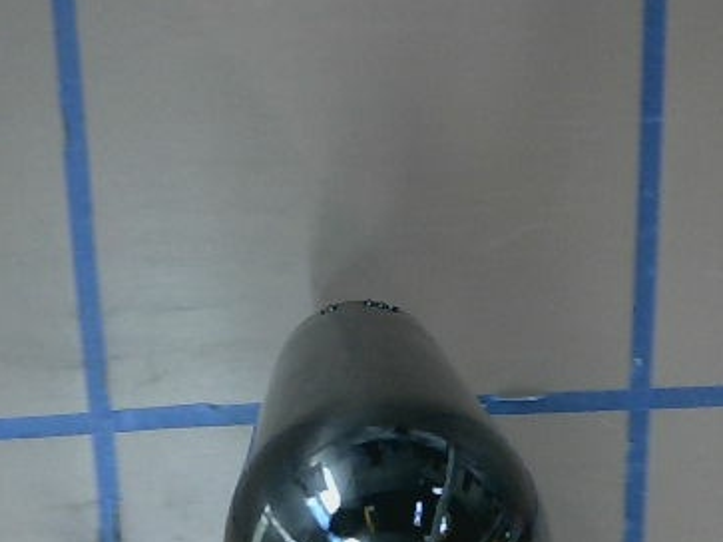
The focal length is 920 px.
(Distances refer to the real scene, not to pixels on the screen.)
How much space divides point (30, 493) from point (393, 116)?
0.23 metres

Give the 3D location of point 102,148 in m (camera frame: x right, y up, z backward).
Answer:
(-0.109, 0.052, -0.390)

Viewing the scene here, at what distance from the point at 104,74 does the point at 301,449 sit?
0.812ft

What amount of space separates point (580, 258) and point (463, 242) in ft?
0.17

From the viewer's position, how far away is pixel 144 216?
0.40 m

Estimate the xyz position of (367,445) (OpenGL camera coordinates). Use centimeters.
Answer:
(0.1, -3.6, -18.6)

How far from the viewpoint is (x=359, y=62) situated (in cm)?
38.8

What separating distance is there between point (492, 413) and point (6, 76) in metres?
0.25

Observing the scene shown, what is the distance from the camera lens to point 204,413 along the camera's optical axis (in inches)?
16.08

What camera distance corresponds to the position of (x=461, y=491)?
184 mm

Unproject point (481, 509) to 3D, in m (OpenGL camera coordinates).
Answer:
(0.024, -0.048, -0.185)

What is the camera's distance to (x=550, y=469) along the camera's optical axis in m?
0.42

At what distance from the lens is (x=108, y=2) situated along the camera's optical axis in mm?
382

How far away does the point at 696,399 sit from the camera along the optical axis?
16.28 inches

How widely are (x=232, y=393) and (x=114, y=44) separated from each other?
0.16 meters

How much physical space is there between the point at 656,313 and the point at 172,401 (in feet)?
0.71

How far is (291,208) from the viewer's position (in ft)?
1.30

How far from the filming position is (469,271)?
1.320 feet
